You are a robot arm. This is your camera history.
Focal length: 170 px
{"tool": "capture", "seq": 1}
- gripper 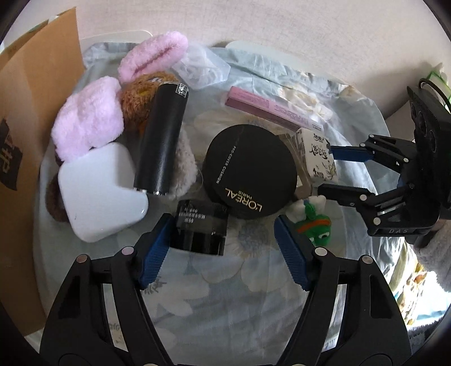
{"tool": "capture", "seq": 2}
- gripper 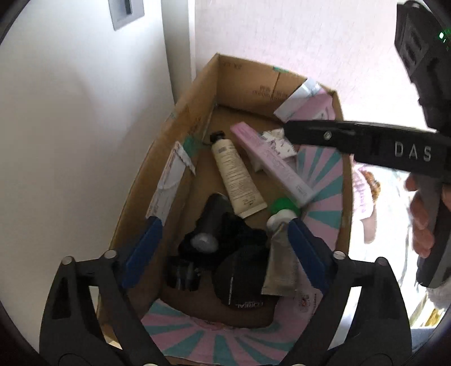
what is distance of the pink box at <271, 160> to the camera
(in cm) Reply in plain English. The pink box at <271, 160> is at a depth of 20.1cm.
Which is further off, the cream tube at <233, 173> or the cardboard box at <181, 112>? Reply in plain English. Of the pair the cream tube at <233, 173> and the cardboard box at <181, 112>, the one farther out is the cream tube.
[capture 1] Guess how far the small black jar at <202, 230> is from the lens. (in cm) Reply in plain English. The depth of the small black jar at <202, 230> is 10.8cm.
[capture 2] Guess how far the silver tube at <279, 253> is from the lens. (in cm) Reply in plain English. The silver tube at <279, 253> sits 15.1cm from the camera.
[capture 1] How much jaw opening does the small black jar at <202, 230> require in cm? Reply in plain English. A gripper closing on the small black jar at <202, 230> needs an opening of about 3.6cm.
